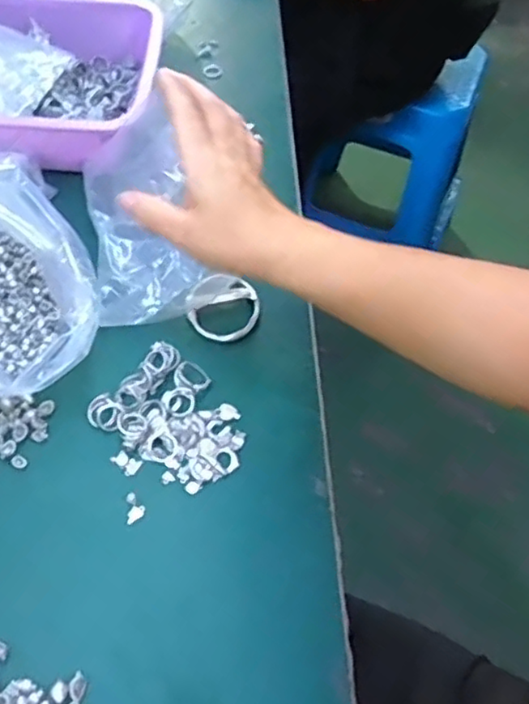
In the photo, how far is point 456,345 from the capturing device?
0.371 meters

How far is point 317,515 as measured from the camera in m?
0.436

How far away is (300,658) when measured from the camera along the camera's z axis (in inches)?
15.34

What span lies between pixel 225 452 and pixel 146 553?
86 millimetres

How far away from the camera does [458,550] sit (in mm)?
1144

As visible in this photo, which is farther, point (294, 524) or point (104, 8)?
point (104, 8)

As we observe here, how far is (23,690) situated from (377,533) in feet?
2.875

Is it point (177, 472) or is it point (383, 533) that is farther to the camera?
point (383, 533)

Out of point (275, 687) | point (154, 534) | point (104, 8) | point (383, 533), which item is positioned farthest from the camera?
point (383, 533)

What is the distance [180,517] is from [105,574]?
5.8 cm

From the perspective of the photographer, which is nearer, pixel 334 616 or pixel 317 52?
pixel 334 616

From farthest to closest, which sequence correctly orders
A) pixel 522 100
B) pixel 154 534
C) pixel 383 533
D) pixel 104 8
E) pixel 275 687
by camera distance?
1. pixel 522 100
2. pixel 383 533
3. pixel 104 8
4. pixel 154 534
5. pixel 275 687

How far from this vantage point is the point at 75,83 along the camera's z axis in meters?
0.648

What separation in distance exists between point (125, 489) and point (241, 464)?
0.081 meters

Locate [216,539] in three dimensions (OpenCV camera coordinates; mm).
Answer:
(-32, 121, 422)

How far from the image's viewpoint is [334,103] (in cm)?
90.7

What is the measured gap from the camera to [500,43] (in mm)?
1993

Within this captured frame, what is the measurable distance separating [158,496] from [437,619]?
2.705 ft

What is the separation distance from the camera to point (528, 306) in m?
0.350

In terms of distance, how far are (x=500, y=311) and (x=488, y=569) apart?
89.6cm

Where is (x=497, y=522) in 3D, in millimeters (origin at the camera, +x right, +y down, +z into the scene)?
(398, 290, 1144)

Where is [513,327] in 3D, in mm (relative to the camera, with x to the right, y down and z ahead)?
(133, -14, 350)

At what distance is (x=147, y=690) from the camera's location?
1.219ft
